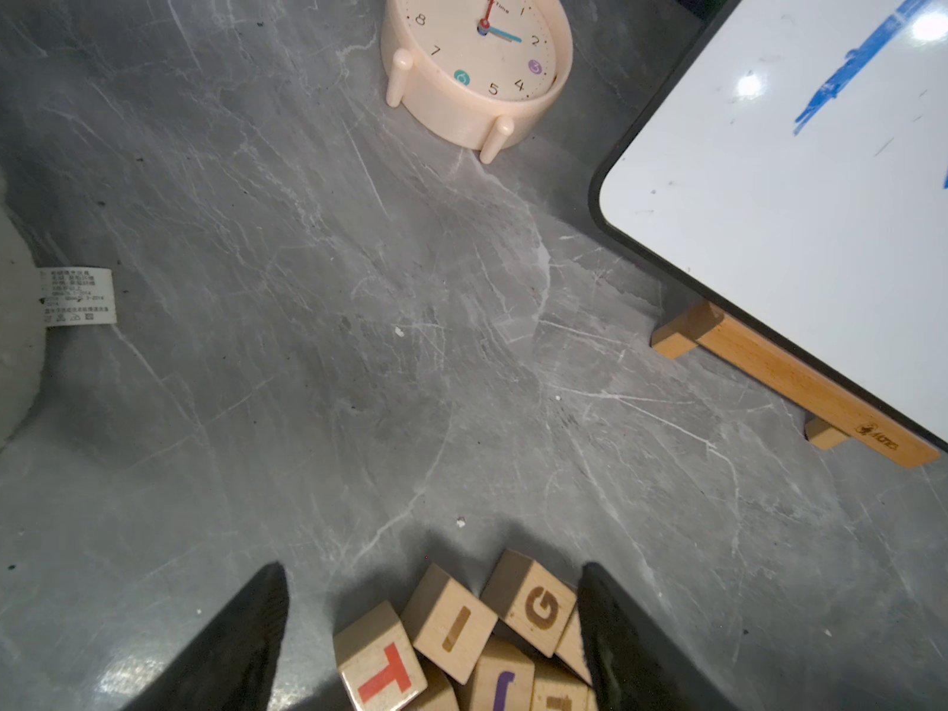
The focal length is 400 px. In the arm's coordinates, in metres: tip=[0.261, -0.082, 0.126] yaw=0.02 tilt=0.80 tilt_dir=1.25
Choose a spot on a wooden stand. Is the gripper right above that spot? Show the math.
Wooden stand: pixel (846, 418)
Spot straight below the gripper: (365, 528)
Error right in the image ~ 0.295 m
Error up in the image ~ 0.057 m
Image right, in the arm's axes = (cos(yaw), sin(yaw)) = (cos(0.02), sin(0.02)) = (1.000, 0.020)
Image up, in the arm's axes = (-sin(yaw), cos(yaw)) = (-0.020, 1.000)
Move = error right * image right + error up * image up = 0.295 * (1.000, 0.020) + 0.057 * (-0.020, 1.000) = (0.294, 0.063) m
Target = tip + move = (0.261, -0.082) + (0.294, 0.063) = (0.555, -0.019) m
Length of the move = sqrt(0.294**2 + 0.063**2) = 0.301 m
Lined up (within 0.02 m)? 0.301 >= 0.02, so no
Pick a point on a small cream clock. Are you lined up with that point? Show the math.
Small cream clock: pixel (476, 57)
Spot straight below the gripper: (365, 528)
Error right in the image ~ 0.049 m
Error up in the image ~ 0.258 m
Image right, in the arm's axes = (cos(yaw), sin(yaw)) = (cos(0.02), sin(0.02)) = (1.000, 0.020)
Image up, in the arm's axes = (-sin(yaw), cos(yaw)) = (-0.020, 1.000)
Move = error right * image right + error up * image up = 0.049 * (1.000, 0.020) + 0.258 * (-0.020, 1.000) = (0.044, 0.259) m
Target = tip + move = (0.261, -0.082) + (0.044, 0.259) = (0.305, 0.177) m
Length of the move = sqrt(0.044**2 + 0.259**2) = 0.263 m
Lined up (within 0.02 m)? 0.263 >= 0.02, so no
